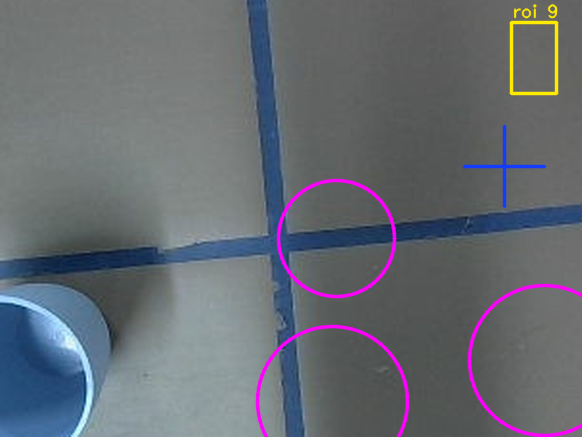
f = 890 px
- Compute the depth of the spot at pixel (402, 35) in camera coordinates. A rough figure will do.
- The camera is 464 mm from the spot at pixel (402, 35).
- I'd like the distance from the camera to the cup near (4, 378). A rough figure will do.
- The camera is 452 mm from the cup near (4, 378).
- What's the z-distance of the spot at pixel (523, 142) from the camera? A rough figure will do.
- The camera is 471 mm from the spot at pixel (523, 142).
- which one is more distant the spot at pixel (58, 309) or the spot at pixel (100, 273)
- Probably the spot at pixel (100, 273).
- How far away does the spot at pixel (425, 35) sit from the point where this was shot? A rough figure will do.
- Looks like 465 mm.
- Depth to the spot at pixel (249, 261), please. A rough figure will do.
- Approximately 473 mm.
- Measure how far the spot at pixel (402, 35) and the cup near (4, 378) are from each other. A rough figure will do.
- I get 271 mm.
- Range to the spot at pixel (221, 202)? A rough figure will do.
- It's roughly 470 mm from the lens.
